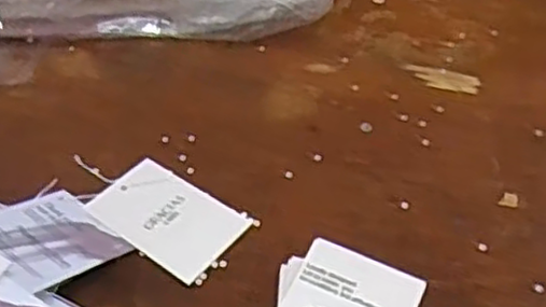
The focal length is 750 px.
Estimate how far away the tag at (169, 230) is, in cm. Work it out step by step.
Edge pixels: (115, 179), (221, 255)
Physical span ≈ 8.2 cm
Span in the image = √((221 - 115)² + (255 - 179)²) = 130 px
Depth = focal length × physical span / span in the image = 750 × 8.2 / 130 = 47.3 cm
